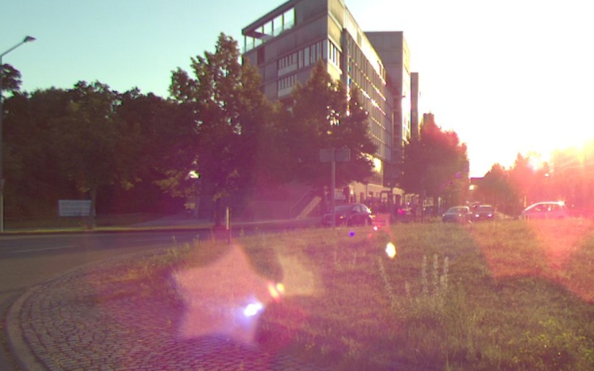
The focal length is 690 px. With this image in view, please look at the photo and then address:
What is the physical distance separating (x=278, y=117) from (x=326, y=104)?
12.3ft

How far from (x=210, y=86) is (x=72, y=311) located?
42.8m

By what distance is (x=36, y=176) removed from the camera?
7615cm

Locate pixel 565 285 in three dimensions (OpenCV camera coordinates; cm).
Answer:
(357, 129, 879)

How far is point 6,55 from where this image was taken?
41.3 m

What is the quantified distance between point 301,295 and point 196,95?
44.1m

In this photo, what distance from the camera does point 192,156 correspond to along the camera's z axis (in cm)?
4824

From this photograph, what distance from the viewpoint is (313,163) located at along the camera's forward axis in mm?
52009

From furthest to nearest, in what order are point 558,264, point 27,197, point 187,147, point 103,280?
point 27,197 > point 187,147 > point 103,280 > point 558,264

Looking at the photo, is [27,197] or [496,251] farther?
[27,197]

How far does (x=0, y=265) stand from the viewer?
18.3 metres

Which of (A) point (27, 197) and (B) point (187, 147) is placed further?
(A) point (27, 197)

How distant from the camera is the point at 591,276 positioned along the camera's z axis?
9.24 metres

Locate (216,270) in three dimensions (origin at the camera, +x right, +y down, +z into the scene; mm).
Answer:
(-1293, 1394, 12157)

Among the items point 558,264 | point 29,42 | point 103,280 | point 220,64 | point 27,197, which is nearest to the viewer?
point 558,264

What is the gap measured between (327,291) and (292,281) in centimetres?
134

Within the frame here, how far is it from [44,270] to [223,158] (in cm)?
3151

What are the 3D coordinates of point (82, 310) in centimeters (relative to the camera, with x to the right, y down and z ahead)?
(-265, 154, 943)

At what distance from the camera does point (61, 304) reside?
1005cm

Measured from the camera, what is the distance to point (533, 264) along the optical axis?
1102cm

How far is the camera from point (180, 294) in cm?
952

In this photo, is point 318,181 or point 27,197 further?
point 27,197

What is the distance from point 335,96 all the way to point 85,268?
41.9m
